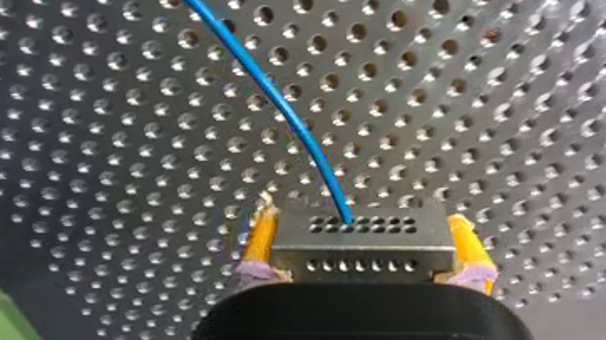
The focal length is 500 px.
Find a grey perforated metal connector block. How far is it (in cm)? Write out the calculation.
Pixel: (395, 248)
Edge pixels: (275, 243), (452, 245)
Size in the image = sqrt((452 - 275)^2 + (245 - 243)^2) = 177 px
Real size: about 4.0 cm
Distance from the camera = focal length * real size / size in the image = 500 * 4.0 / 177 = 11.3 cm
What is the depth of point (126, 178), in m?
0.289
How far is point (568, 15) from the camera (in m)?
0.232
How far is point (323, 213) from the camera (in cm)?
12.3
